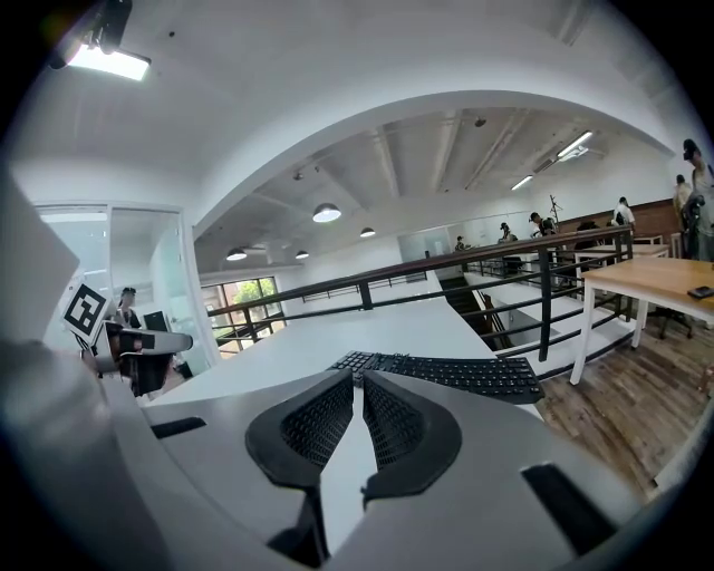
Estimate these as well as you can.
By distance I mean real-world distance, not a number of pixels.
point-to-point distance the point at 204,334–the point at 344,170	4.17 meters
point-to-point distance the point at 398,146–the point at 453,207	3.08 meters
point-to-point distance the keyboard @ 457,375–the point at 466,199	6.70 meters
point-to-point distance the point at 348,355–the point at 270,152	1.70 meters
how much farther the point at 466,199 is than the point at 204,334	3.34 meters
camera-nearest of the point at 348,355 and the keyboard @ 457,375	The keyboard @ 457,375
